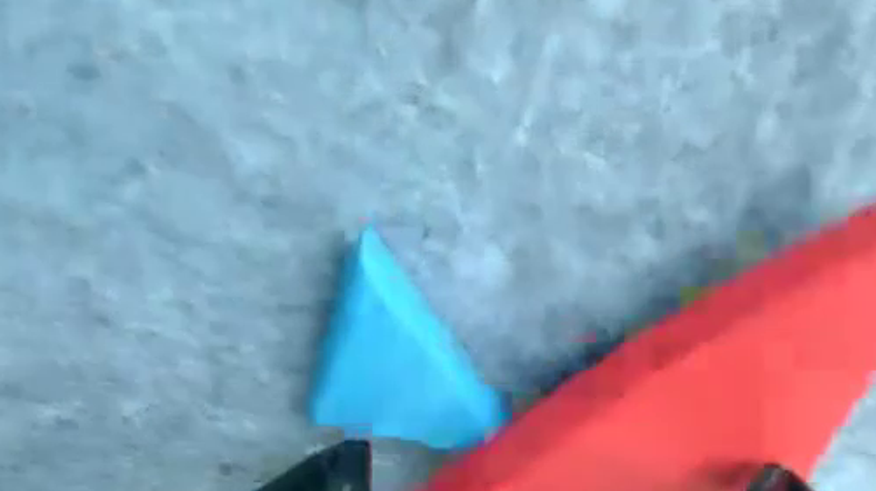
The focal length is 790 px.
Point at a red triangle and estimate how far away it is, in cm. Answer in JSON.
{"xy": [743, 383], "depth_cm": 10.8}
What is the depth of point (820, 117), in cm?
10.2
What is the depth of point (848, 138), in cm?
10.3
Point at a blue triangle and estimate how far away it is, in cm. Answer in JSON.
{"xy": [394, 376], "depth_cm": 11.5}
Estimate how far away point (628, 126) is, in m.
0.101
